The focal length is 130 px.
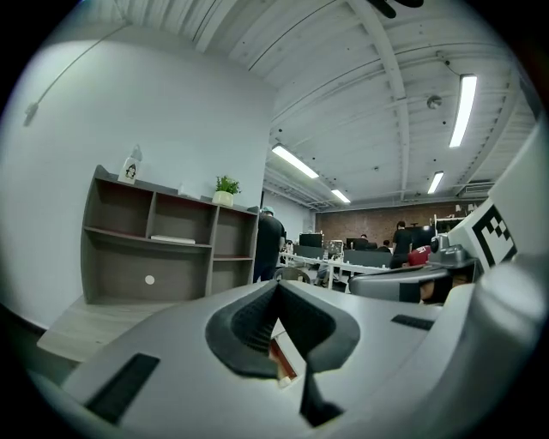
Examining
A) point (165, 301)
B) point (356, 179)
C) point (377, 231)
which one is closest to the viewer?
point (165, 301)

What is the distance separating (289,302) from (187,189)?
672 millimetres

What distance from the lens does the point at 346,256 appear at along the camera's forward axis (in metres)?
2.077

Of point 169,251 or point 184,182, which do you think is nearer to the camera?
point 169,251

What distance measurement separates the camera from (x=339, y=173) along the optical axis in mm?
3095

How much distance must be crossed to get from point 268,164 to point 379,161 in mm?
2548

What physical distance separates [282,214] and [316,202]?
4.579ft

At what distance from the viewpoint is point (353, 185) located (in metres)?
3.559

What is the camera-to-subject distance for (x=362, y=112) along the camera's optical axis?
1345mm

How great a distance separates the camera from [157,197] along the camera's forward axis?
49.6cm

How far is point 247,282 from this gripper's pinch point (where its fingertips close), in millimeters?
762

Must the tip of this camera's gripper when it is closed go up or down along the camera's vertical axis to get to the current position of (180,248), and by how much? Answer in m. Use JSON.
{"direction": "down", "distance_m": 0.108}

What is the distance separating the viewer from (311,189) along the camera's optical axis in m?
4.074

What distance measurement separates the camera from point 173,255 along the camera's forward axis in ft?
1.873

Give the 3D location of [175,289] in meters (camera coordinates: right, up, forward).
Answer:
(-0.536, -0.388, 0.550)

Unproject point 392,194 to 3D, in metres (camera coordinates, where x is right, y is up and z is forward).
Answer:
(4.024, 0.810, 3.512)

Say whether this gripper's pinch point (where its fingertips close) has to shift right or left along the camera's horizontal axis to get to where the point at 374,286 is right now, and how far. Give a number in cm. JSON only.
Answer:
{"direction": "right", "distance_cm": 8.9}

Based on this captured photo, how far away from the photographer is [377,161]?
7.580 feet

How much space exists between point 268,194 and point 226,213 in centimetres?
360.9

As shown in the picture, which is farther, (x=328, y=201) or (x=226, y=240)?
(x=328, y=201)

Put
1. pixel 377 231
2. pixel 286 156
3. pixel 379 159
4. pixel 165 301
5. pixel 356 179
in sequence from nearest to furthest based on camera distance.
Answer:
pixel 165 301, pixel 286 156, pixel 379 159, pixel 356 179, pixel 377 231

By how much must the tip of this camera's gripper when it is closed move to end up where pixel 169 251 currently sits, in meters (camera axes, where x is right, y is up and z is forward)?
(-0.556, -0.123, 0.448)

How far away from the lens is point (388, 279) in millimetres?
92

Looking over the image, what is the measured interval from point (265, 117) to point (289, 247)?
2758 mm

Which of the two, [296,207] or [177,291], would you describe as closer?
[177,291]

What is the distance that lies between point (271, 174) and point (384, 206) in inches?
167.41

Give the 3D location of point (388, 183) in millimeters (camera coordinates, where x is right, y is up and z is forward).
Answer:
(3341, 1002, 3049)
